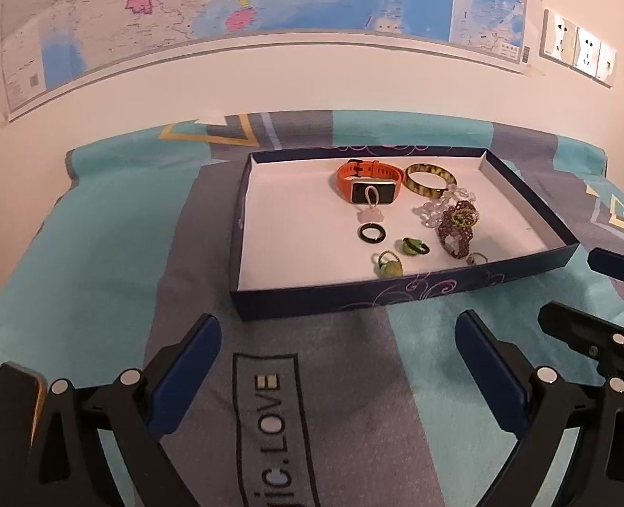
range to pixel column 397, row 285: 0.18m.
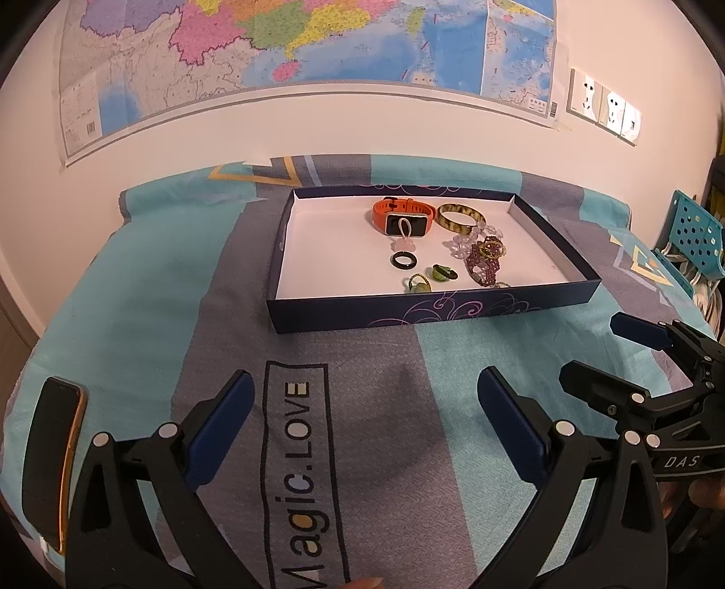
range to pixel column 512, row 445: 0.07m.
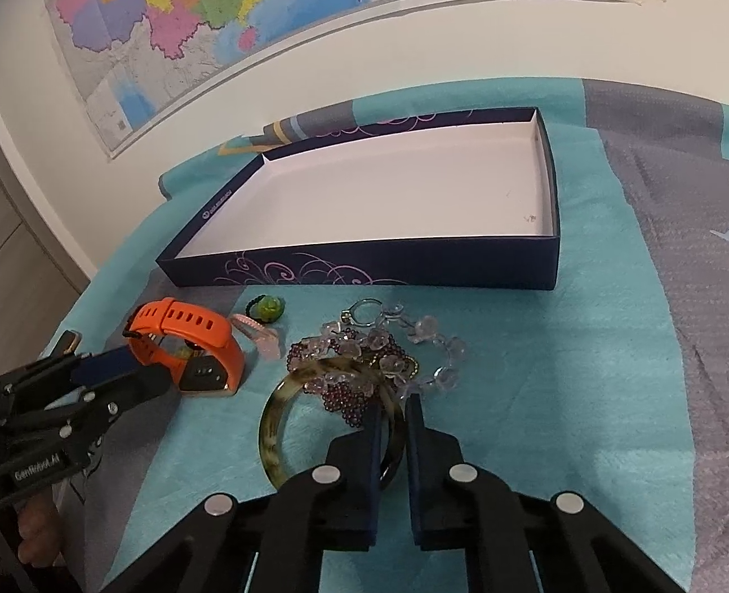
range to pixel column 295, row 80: 0.37m.
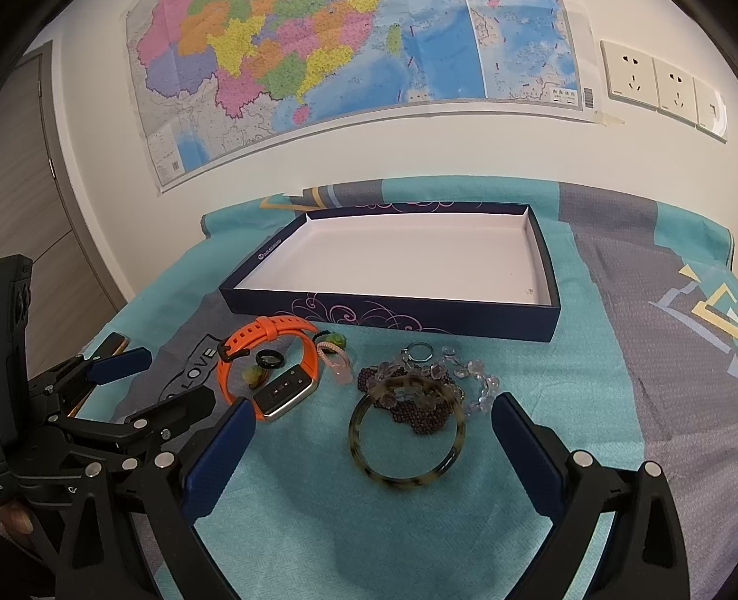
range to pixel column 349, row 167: 0.43m.
